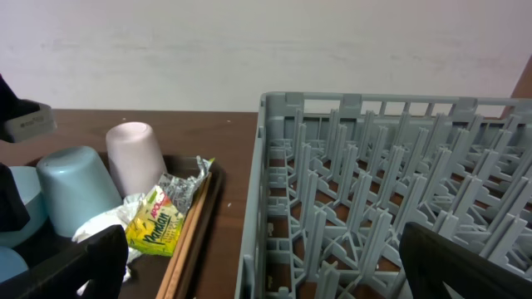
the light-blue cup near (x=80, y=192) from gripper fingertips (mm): 269
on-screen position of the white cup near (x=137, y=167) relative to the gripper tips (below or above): above
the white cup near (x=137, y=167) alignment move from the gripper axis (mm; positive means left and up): (159, -90)
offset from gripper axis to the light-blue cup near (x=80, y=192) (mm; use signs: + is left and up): (194, -88)
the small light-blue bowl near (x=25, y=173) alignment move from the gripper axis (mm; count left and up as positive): (295, -93)
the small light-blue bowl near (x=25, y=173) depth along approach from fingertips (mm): 213
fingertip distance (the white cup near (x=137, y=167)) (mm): 288
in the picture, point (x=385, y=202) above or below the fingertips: above
